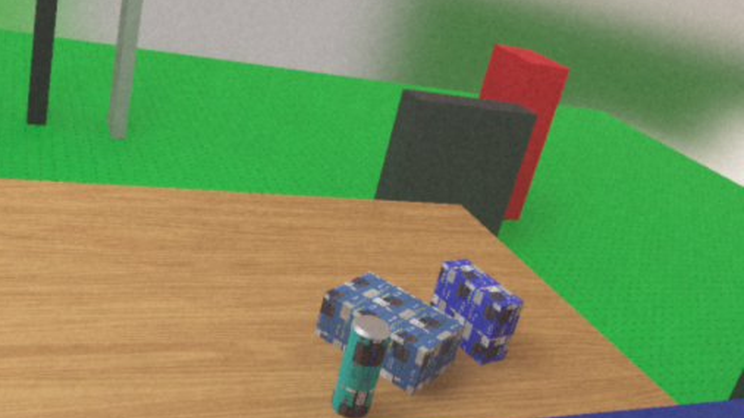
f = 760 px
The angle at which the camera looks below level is 22°.
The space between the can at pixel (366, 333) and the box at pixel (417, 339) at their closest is 7.1cm.
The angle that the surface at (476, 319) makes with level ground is 90°.
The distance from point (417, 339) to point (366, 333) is 15.0cm.
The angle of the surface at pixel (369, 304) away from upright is 90°.
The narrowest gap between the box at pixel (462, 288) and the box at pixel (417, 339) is 4.8cm.
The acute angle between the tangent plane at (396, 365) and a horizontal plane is 90°.
